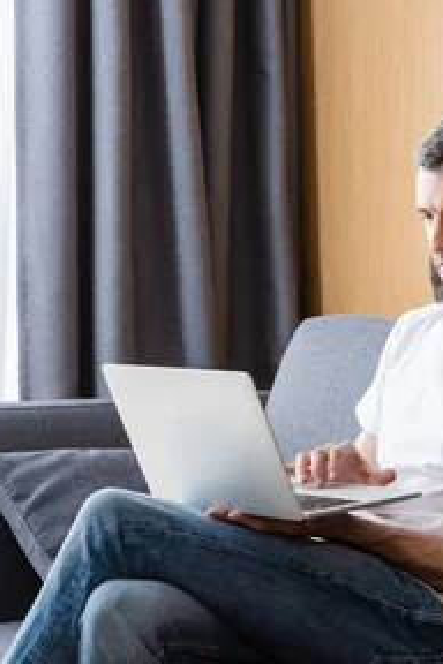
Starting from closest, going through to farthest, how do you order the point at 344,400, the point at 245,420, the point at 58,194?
the point at 245,420, the point at 344,400, the point at 58,194

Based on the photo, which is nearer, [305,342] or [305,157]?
[305,342]

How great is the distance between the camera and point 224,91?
3.99m

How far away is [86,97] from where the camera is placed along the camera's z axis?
12.8ft

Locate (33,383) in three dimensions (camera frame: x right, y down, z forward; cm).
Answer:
(-35, 10, 380)

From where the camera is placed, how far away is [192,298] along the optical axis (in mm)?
3899

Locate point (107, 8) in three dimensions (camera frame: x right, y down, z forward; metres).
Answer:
(-0.21, -0.60, 3.83)

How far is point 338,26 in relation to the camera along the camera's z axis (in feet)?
13.0

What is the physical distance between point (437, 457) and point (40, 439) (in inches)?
29.1

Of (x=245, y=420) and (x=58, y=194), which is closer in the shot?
(x=245, y=420)

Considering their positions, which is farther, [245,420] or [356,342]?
[356,342]

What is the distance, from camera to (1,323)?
12.7ft

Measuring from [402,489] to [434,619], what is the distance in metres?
0.17

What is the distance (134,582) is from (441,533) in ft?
1.36

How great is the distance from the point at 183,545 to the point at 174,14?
5.24 ft

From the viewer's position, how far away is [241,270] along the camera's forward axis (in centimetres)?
409

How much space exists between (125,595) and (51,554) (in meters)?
0.48

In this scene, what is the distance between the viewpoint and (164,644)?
247 cm

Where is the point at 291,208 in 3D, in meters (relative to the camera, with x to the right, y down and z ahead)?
(0.14, -0.24, 4.06)

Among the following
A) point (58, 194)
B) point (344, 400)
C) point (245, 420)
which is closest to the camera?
point (245, 420)

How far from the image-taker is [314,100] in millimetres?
4049

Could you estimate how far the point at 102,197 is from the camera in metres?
3.84

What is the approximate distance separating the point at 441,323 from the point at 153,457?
19.1 inches
